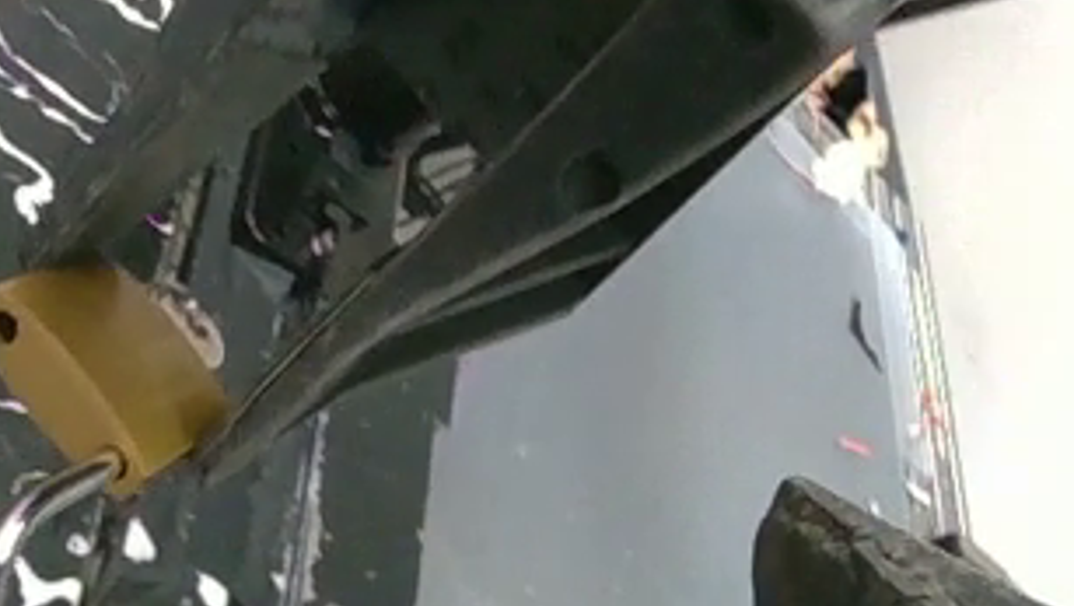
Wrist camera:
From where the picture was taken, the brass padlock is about 0.226 meters away.
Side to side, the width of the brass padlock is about 0.035 meters.
